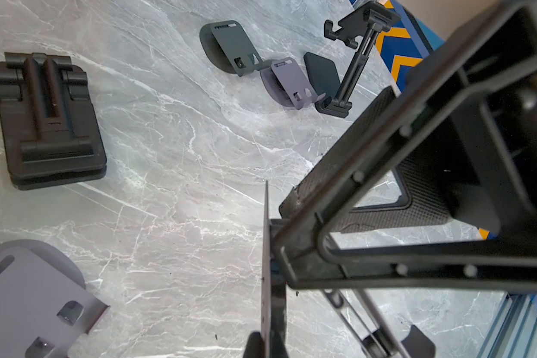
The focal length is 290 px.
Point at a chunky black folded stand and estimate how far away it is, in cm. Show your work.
Position in the image: (50, 121)
Endpoints: (38, 53), (60, 184)
Size in pixels = sqrt((60 - 38)**2 + (184 - 53)**2) = 133 px
Physical size ~ 11.2 cm
Depth = focal length * physical size / size in pixels = 290 * 11.2 / 133 = 24.4 cm
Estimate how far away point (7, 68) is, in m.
0.246
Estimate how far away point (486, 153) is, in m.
0.077
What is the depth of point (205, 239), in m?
0.301
